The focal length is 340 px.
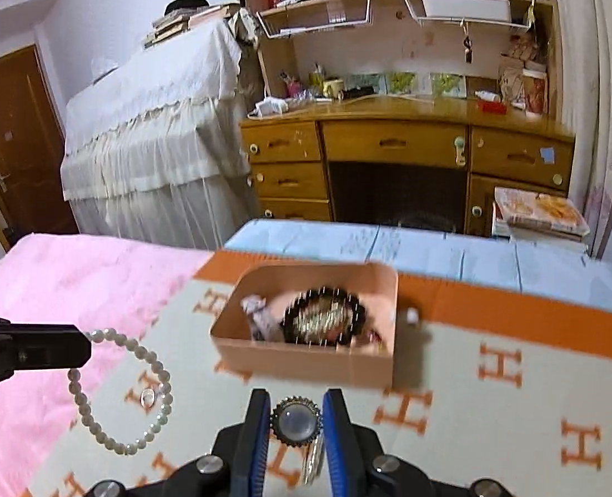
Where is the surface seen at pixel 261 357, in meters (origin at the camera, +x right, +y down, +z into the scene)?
(-0.041, 0.099, 0.298)

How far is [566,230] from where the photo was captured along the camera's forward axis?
2.126 ft

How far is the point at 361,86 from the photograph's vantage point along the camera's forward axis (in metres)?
1.479

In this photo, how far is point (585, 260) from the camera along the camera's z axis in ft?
1.252

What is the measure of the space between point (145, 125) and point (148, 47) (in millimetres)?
514

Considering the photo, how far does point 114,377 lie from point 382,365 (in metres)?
0.311

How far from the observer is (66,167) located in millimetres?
1863

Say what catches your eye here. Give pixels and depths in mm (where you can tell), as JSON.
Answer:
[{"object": "pale stone", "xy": [294, 422], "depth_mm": 109}, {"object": "pink cardboard box", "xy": [310, 361], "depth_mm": 283}, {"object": "small ring", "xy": [147, 397]}, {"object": "pink quilt", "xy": [16, 317]}]

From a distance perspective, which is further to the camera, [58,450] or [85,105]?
[85,105]

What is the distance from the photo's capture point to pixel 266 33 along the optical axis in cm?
121.6

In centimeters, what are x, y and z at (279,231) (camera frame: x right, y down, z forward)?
(-4.5, -2.9, 56.7)

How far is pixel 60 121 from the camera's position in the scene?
254.4cm

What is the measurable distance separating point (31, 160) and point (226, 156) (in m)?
2.475

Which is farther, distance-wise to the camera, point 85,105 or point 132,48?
point 85,105

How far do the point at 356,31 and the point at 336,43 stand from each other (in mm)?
111

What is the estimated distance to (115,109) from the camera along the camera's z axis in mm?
1567

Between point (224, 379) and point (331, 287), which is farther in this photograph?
point (331, 287)

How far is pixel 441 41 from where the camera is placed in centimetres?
120.3
